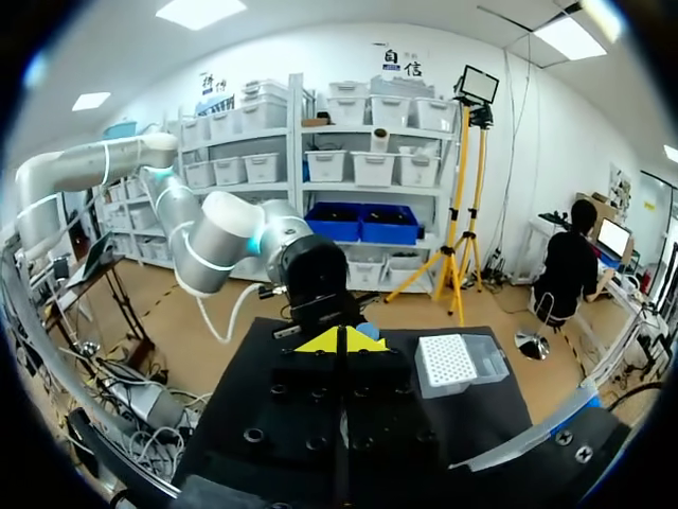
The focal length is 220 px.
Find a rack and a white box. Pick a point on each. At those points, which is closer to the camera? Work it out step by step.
Rack: at (246, 143), depth ~ 190.1 cm
White box: at (325, 163), depth ~ 150.9 cm
Comparison: 150.9 < 190.1
Answer: white box
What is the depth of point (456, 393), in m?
0.35
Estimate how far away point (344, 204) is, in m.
2.10
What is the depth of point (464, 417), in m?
0.30
